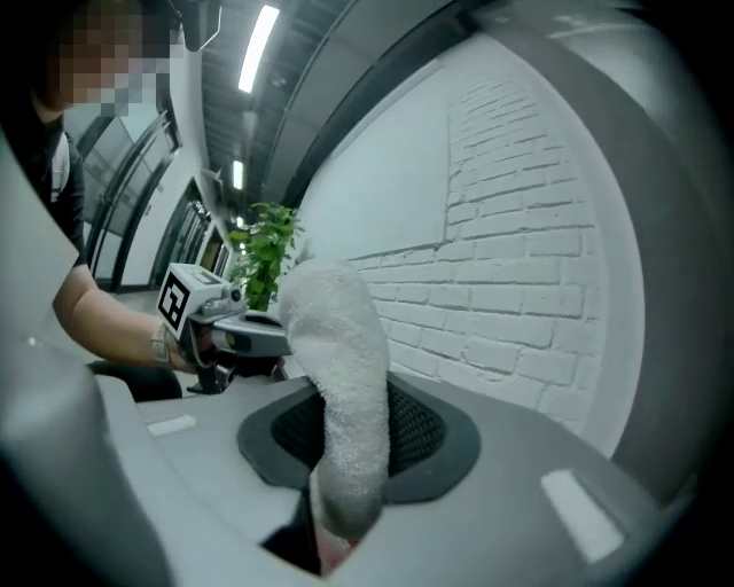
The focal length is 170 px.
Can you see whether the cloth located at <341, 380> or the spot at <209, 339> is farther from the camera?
the spot at <209, 339>

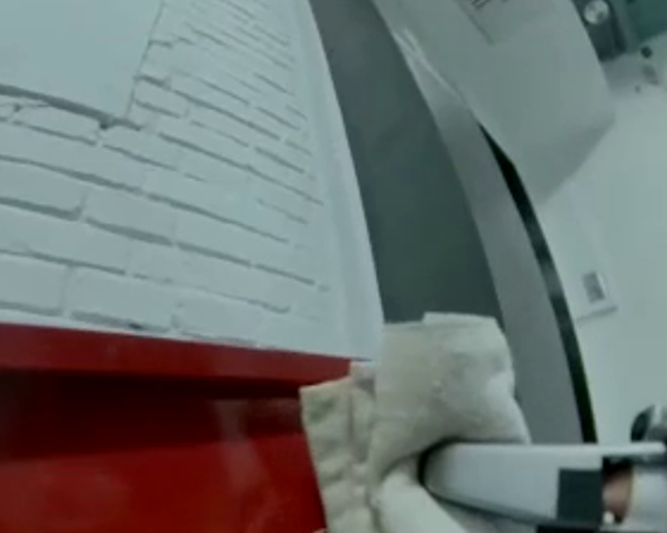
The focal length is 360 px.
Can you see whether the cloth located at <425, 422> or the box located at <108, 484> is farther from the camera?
the cloth

